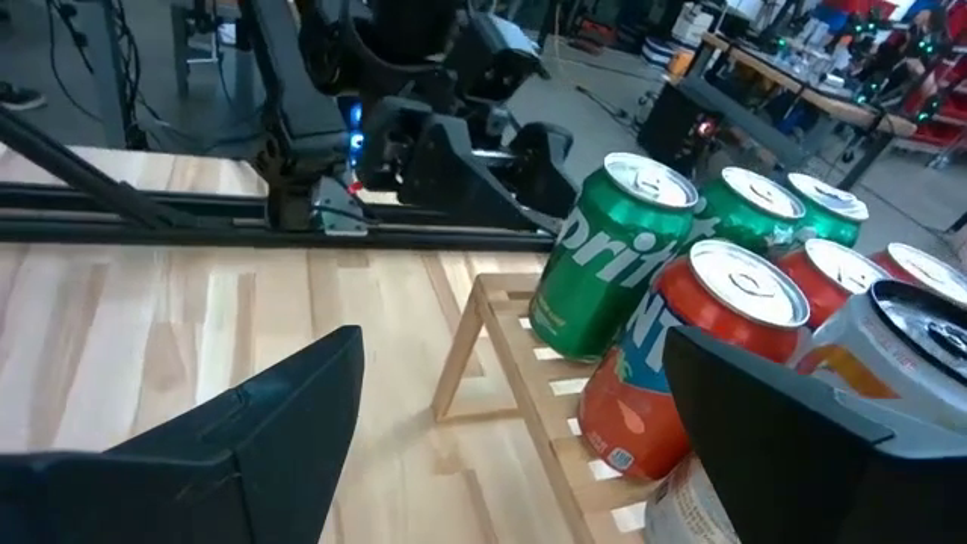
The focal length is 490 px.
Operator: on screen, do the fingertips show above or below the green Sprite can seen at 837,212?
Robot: In the picture, the fingertips are below the green Sprite can seen at 837,212.
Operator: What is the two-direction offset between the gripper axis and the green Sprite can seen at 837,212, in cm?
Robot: Move the gripper 22.2cm to the right and 2.2cm down.
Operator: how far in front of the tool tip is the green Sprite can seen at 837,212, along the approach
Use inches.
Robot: 8.4in or so.
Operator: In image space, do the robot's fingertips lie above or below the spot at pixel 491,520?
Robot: The robot's fingertips appear above the spot at pixel 491,520 in the image.
